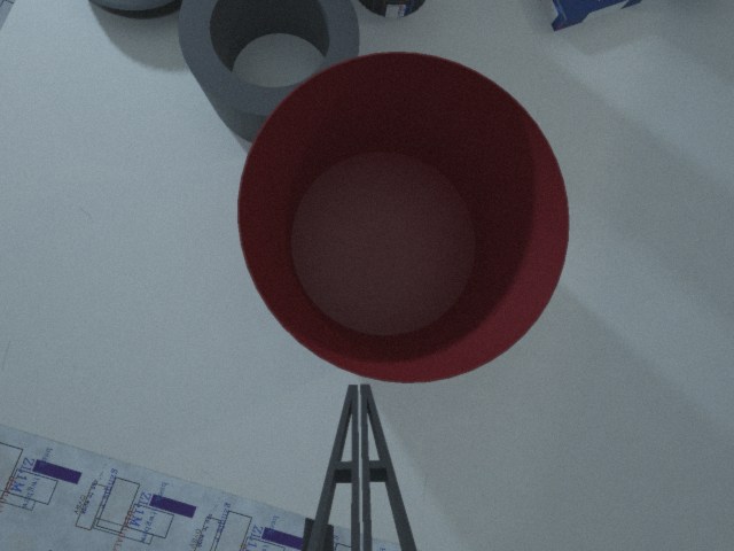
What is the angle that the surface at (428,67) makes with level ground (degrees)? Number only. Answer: 83
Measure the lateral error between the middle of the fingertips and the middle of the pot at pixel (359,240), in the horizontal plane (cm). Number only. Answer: 8.2
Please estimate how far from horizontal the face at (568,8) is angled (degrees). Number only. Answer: 0
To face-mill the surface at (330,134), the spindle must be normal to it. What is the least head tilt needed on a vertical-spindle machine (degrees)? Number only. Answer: 80
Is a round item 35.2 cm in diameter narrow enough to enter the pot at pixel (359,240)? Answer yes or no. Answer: no
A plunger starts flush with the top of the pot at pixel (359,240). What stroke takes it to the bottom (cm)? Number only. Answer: 8.7
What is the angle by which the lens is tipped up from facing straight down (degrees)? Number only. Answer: 7
